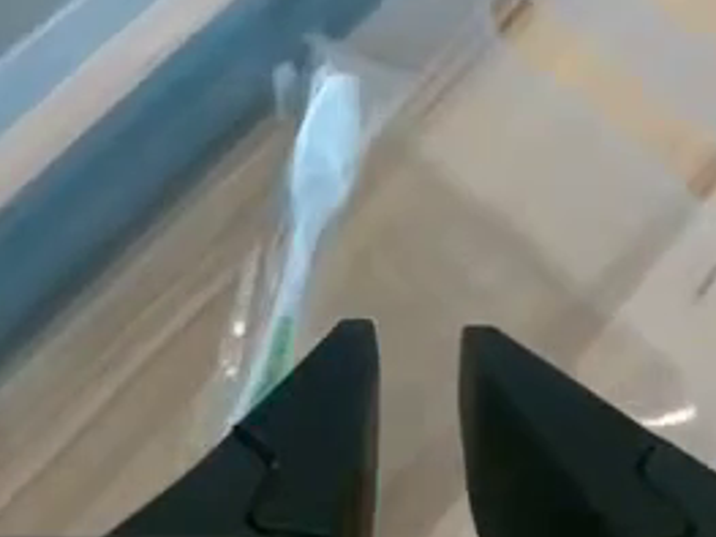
Under 10 centimetres from the camera, the green-and-white toothbrush at (303, 219)?
No
Please tell me the depth of the point at (692, 440) as seen from the camera. Give it in cm.
19.7 centimetres
Which one is farther, camera-wise: the point at (159, 227) or the point at (513, 505)?
The point at (159, 227)
dist the green-and-white toothbrush at (303, 219) to the point at (420, 83), in cm?
4.7 centimetres
